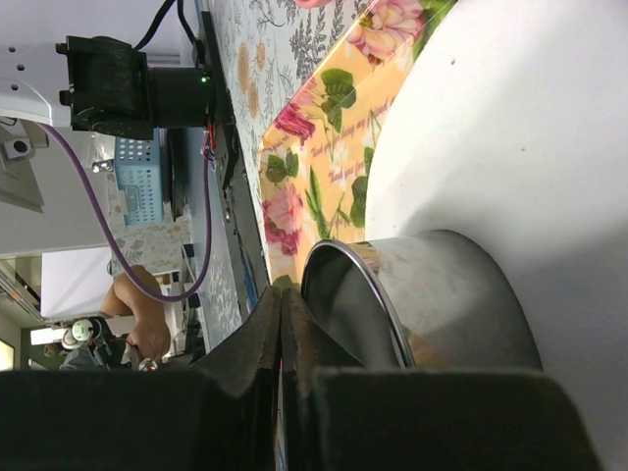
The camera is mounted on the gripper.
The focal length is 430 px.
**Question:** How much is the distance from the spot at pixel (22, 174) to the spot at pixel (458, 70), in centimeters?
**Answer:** 110cm

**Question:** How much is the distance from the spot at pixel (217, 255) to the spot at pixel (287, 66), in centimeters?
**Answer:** 36cm

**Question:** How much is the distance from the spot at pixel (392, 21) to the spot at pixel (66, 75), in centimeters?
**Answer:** 35cm

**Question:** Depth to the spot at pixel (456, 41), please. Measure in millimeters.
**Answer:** 105mm

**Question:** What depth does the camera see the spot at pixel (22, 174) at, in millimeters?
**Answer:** 938mm

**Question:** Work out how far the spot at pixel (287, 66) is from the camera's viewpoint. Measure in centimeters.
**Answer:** 26cm

